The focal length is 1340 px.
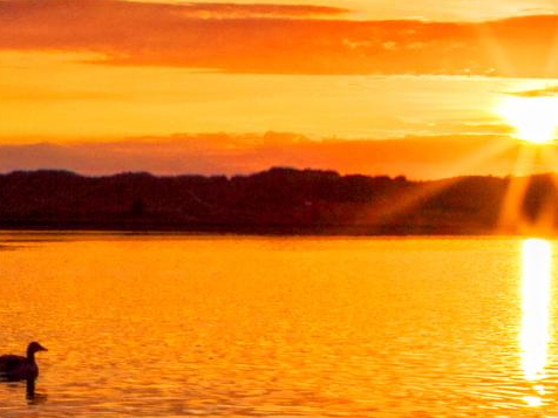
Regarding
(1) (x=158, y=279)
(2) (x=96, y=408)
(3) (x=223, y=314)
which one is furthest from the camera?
(1) (x=158, y=279)

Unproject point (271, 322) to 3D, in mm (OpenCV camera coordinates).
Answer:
(-209, 3122, 36564)

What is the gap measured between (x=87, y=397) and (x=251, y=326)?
12947mm

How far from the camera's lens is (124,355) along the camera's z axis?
94.6 feet

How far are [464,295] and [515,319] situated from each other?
9.42 metres

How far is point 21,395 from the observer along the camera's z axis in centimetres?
2307

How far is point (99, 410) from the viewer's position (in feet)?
70.0

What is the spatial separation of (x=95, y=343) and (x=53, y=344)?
1010 millimetres

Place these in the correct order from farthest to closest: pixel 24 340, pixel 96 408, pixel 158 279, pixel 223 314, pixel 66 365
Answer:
pixel 158 279
pixel 223 314
pixel 24 340
pixel 66 365
pixel 96 408

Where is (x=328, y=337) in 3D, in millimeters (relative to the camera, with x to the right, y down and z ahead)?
(1226, 3173, 32790)

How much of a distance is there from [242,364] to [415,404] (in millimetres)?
6231

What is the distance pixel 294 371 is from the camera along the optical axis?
26.3 meters

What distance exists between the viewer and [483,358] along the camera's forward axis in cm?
2892

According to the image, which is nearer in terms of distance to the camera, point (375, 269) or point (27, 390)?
point (27, 390)

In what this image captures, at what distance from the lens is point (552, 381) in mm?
25466

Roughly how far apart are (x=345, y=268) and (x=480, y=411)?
44.3 meters

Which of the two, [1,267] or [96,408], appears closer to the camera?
[96,408]

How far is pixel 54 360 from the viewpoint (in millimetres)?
28427

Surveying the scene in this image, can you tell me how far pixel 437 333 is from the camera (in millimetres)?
34197

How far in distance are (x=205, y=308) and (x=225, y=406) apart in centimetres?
1928

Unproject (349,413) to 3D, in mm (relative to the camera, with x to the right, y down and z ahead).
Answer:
(1116, 3226, 20922)

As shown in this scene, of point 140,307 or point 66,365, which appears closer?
point 66,365

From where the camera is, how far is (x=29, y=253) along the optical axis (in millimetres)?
79394
